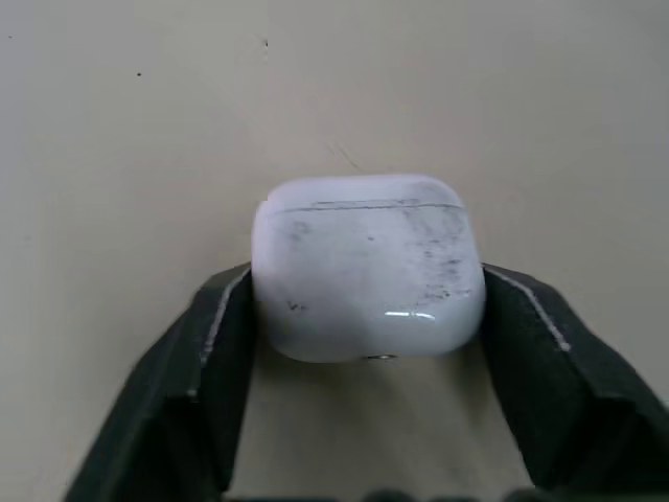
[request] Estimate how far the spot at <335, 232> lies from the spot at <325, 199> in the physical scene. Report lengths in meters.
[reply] about 0.009 meters
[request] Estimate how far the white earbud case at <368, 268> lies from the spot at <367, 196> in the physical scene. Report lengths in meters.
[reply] about 0.018 meters
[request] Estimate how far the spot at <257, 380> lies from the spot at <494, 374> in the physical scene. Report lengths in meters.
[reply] about 0.050 meters
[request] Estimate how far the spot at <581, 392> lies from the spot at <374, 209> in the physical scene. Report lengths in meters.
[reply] about 0.050 meters
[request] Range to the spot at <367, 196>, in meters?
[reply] about 0.091 meters
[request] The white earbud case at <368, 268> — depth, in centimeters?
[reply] about 8.2 centimeters
